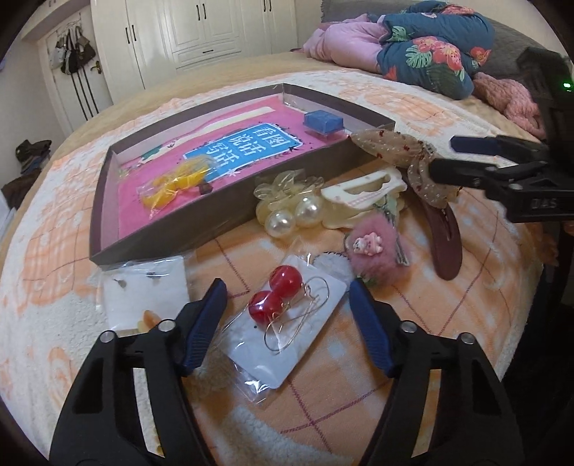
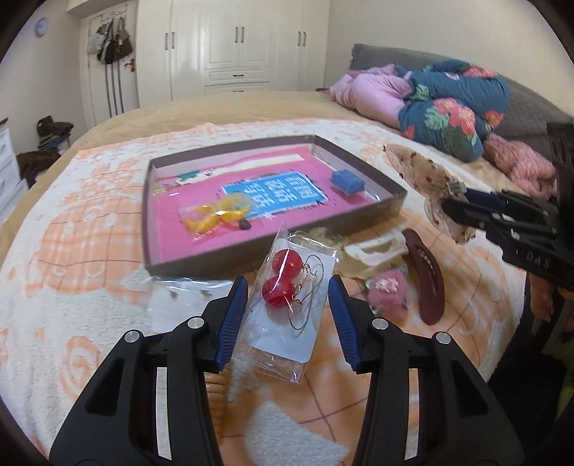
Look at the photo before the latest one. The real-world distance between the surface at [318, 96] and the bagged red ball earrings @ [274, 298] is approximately 294mm.
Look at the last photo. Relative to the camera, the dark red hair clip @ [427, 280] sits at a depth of 163mm.
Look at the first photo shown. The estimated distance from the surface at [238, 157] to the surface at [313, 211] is 120mm.
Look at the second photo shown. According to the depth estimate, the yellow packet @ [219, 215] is 225mm from the camera.
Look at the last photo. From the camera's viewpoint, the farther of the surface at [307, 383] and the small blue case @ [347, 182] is the small blue case @ [347, 182].
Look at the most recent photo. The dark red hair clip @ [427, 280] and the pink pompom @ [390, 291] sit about 51mm from each other.
